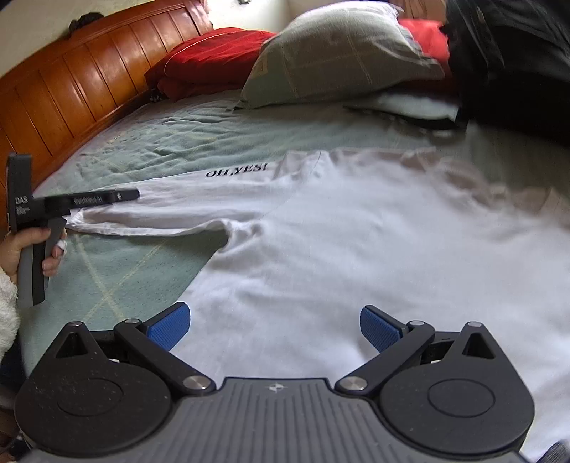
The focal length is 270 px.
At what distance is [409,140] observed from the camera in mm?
315

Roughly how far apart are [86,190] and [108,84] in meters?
0.783

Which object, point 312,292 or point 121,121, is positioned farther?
point 121,121

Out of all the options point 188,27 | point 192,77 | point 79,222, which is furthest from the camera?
point 188,27

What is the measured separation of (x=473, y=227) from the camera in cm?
19.3

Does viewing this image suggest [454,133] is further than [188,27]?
No

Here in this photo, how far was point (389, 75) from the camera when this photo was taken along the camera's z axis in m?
0.385

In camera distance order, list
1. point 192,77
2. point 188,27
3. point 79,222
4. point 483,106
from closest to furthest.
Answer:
point 483,106 → point 79,222 → point 192,77 → point 188,27

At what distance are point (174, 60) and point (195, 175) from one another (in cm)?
72.3

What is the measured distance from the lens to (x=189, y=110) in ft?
2.154

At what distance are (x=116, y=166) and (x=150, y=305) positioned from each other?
42.2 centimetres

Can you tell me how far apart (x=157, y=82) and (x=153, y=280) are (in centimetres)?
99.6

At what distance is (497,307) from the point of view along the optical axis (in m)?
0.140

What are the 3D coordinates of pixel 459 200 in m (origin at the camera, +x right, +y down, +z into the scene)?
(0.183, -0.044, 0.218)

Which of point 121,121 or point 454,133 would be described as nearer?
point 454,133

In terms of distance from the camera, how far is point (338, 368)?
15.2 cm

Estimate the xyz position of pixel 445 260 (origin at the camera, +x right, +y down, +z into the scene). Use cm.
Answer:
(13.4, 1.2, 18.0)

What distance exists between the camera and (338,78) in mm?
429

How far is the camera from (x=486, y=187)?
21.9cm

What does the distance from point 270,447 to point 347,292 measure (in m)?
0.156

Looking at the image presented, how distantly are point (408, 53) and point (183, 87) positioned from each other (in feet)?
2.491

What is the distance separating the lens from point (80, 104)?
0.769m

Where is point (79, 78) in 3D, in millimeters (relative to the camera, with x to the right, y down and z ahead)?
(-836, -708, 717)
